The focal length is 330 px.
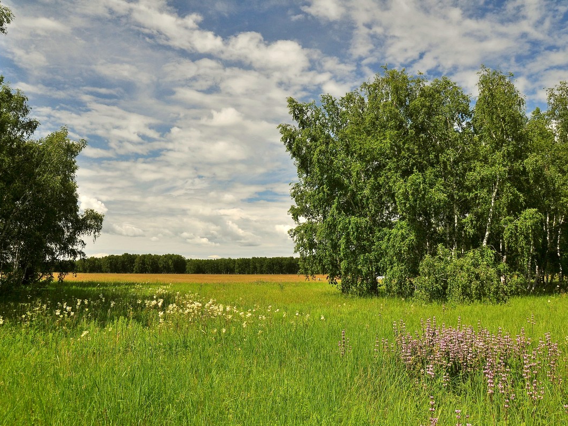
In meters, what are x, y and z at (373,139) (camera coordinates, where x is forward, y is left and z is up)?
(21.16, -5.78, 4.76)

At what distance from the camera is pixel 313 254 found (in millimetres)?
24426

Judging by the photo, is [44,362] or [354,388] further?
[44,362]

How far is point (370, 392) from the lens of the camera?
4.82 meters

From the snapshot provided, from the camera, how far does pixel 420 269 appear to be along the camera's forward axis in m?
17.6

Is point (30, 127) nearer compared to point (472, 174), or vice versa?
point (472, 174)

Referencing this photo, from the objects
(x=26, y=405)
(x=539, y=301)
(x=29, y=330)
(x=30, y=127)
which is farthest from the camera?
(x=30, y=127)

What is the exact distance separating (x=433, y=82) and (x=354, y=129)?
19.2 feet

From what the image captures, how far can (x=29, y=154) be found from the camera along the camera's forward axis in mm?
18617

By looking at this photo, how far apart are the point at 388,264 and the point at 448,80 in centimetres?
1257

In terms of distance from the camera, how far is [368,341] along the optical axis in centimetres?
765

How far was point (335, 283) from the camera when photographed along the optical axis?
24.7m

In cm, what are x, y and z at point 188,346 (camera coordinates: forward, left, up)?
(721, 205, -288)

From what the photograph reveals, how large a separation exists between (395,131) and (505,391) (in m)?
17.6

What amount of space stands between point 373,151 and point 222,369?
56.7 feet

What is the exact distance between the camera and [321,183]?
910 inches

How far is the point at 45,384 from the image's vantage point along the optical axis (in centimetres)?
497

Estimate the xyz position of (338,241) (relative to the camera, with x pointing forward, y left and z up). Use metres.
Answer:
(21.74, -3.60, -1.84)

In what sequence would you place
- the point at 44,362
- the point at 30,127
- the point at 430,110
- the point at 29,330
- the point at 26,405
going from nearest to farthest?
the point at 26,405, the point at 44,362, the point at 29,330, the point at 430,110, the point at 30,127

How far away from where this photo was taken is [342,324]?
9.88 metres

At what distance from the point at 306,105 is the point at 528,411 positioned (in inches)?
928

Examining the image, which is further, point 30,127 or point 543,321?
point 30,127

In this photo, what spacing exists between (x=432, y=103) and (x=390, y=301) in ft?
41.9
